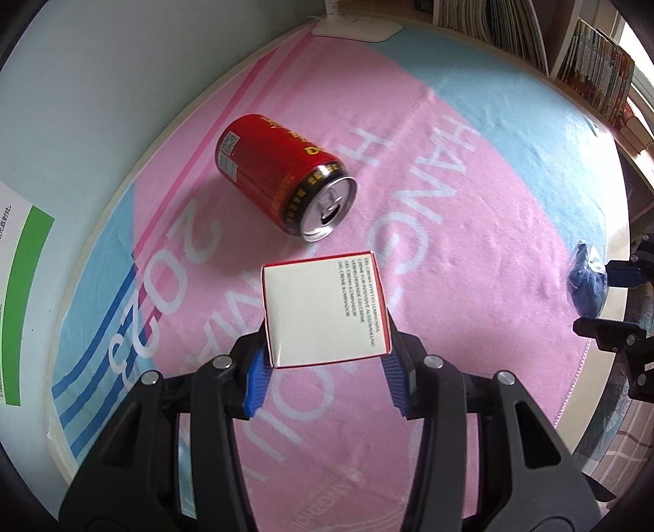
**What is the distance between the camera and the spot at pixel (231, 58), in inches? Format: JSON**
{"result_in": 13.0}

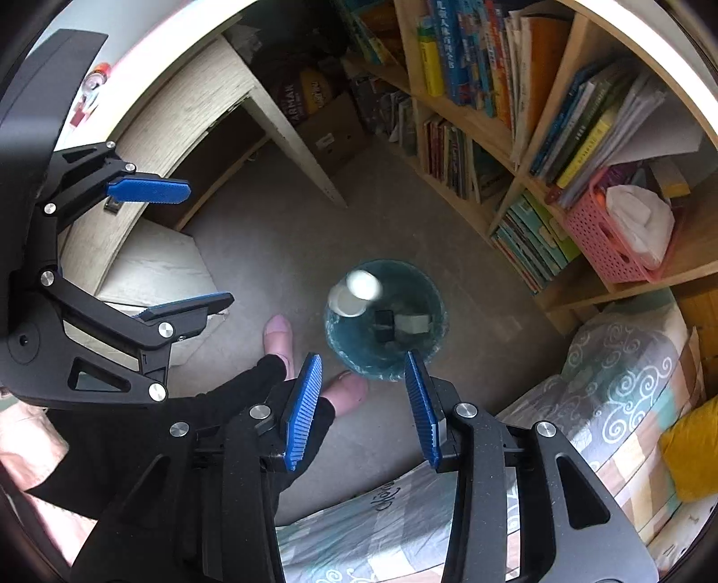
**What is the distance between the camera and the spot at pixel (330, 317), in inches? Format: JSON**
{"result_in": 22.2}

